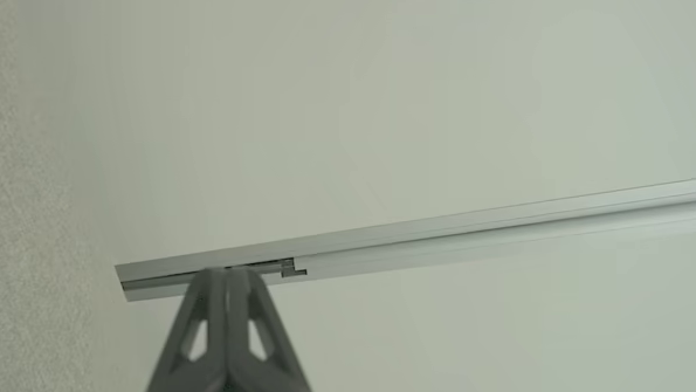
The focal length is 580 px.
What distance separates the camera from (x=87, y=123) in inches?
26.72

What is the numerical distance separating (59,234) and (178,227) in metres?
0.416

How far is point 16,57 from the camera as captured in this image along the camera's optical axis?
1.078 feet

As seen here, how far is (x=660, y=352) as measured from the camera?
0.894 m

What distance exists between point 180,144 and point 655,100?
570mm

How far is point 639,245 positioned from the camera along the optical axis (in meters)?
0.826

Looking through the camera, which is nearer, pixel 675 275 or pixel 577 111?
pixel 577 111

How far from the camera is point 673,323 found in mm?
875

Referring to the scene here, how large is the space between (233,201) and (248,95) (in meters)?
0.140

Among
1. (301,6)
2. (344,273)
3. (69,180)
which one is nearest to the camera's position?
(69,180)

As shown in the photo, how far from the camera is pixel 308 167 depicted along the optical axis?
2.412 ft

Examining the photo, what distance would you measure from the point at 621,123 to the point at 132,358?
2.079ft

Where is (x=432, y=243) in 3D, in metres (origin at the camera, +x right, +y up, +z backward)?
(0.110, -0.064, -0.796)

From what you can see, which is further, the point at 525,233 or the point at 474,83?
the point at 525,233

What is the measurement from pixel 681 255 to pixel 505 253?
0.231 metres

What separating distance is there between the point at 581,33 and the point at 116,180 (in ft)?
1.902

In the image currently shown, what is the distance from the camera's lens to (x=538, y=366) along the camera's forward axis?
0.885 m

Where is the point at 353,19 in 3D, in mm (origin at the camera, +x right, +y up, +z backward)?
(4, 200, -676)

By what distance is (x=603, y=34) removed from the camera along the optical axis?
28.22 inches

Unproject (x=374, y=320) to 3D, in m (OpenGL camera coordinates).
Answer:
(0.038, -0.177, -0.830)

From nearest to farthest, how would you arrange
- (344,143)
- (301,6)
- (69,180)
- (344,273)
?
1. (69,180)
2. (301,6)
3. (344,143)
4. (344,273)

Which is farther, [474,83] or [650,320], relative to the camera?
[650,320]

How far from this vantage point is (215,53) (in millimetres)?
670
